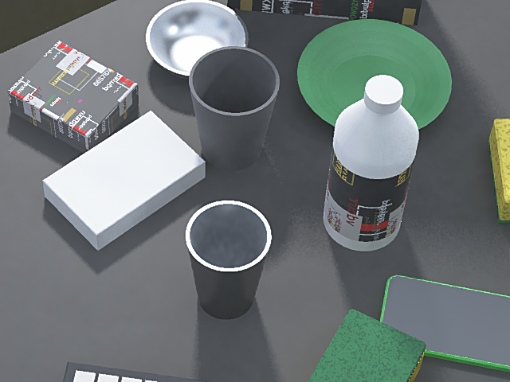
Input: Could you estimate how far the box located at [123, 180] is from the camera in m? Answer in JSON.
Output: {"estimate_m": 1.27}
Input: Could you estimate how far the cup located at [227, 247] is from the camera in m? Answer in JSON.
Output: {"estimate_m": 1.22}
Input: Could you estimate how far the bowl located at [192, 33] is from the camera in m? Answer in JSON.
Output: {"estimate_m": 1.40}
Input: Could you estimate how far point [325, 238] is from the camera in m? Answer in JSON.
Output: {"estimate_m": 1.27}
Input: Could you estimate how far point [206, 235] is from the camera in m? Answer in JSON.
Output: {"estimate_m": 1.20}
Input: Could you estimate how far point [392, 58] is from the camera in m? Answer in JSON.
Output: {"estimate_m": 1.39}
